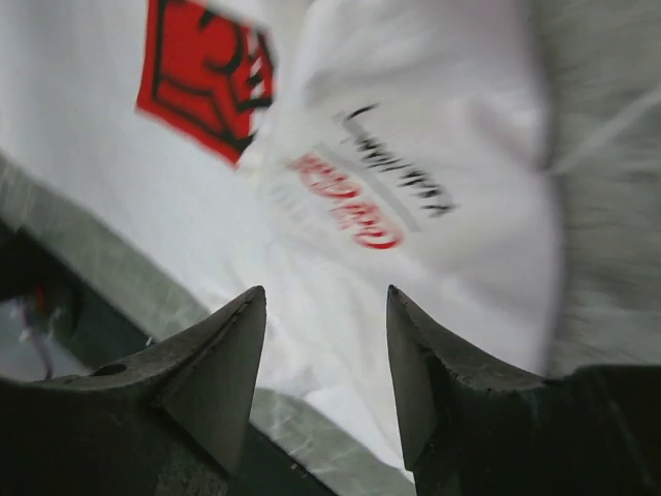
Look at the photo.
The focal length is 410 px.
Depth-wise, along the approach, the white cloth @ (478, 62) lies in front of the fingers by 85 mm.
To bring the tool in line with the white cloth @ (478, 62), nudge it right.
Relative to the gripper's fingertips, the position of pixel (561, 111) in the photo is higher.
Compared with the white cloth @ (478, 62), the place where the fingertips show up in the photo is lower.
